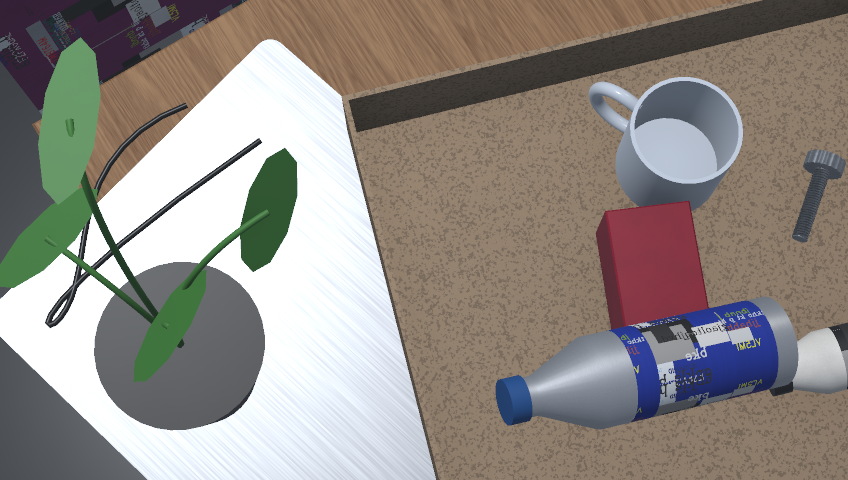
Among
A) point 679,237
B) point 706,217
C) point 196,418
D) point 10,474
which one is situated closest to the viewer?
point 196,418

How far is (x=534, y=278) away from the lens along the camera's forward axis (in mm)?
1052

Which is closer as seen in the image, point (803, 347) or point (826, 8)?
point (803, 347)

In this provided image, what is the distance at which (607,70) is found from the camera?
109.0 centimetres

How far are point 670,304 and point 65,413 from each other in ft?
3.117

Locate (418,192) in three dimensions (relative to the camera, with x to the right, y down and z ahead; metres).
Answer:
(-0.004, -0.035, 1.069)

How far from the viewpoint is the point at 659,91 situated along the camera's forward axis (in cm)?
101.4

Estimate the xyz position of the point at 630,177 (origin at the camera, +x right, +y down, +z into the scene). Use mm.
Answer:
(149, -45, 1034)

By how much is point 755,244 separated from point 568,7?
0.762ft

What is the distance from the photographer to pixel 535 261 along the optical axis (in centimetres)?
105.5

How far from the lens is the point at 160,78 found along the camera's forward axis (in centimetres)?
109.8

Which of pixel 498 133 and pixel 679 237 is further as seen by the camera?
pixel 498 133

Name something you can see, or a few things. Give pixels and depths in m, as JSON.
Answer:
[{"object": "bottle", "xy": [821, 362], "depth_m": 0.989}, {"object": "block", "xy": [650, 263], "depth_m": 0.991}]

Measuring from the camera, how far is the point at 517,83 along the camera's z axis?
1.067 metres

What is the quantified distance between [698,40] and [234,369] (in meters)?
0.428

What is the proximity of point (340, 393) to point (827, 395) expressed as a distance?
349mm

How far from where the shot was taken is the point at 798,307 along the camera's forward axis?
1.046 m

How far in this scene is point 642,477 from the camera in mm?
1016
